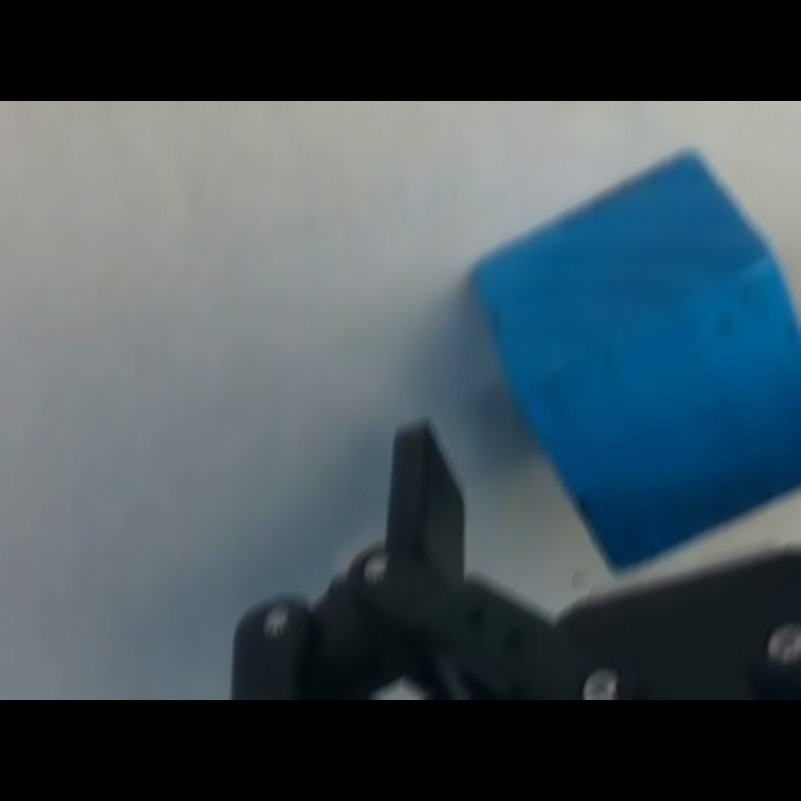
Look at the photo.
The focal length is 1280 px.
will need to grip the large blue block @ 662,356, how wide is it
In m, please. 0.050 metres.
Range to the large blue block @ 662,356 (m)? 0.226 metres.
